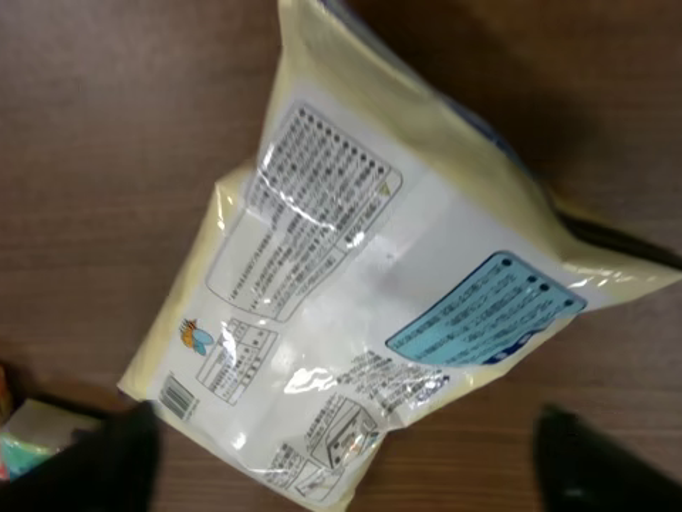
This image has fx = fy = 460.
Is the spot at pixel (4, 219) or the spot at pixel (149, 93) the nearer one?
The spot at pixel (149, 93).
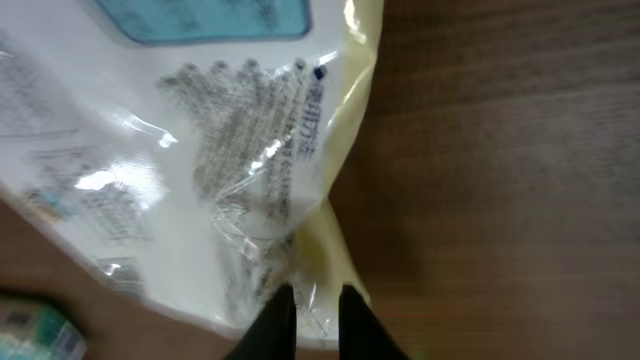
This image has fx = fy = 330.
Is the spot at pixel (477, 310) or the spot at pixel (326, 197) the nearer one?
The spot at pixel (326, 197).
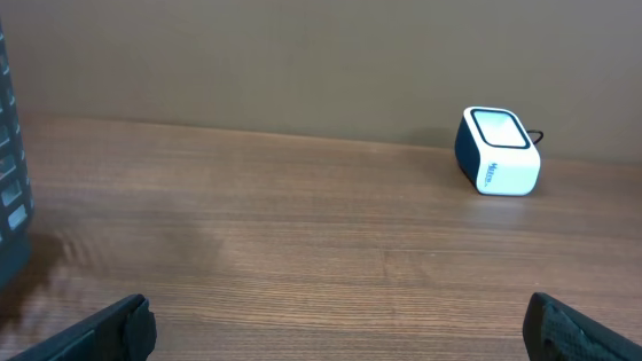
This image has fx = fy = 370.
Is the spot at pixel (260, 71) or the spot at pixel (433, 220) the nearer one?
The spot at pixel (433, 220).
